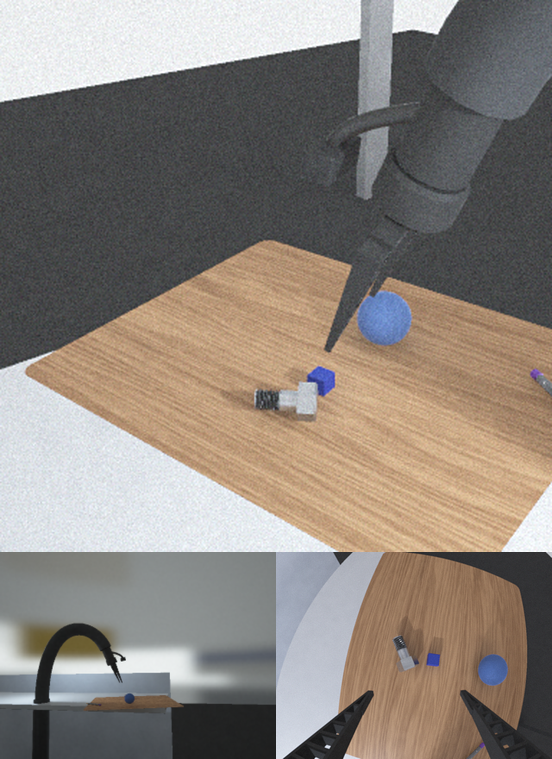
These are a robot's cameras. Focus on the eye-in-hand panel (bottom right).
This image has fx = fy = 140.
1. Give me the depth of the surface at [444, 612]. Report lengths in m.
~0.257 m
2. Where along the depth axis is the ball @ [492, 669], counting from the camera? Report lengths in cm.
~19.1 cm
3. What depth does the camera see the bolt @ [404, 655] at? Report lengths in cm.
~21.6 cm
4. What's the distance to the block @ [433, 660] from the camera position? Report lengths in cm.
~22.3 cm
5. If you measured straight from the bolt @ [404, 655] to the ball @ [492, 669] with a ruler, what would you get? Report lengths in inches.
~5.8 in
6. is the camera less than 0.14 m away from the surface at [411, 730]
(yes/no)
no
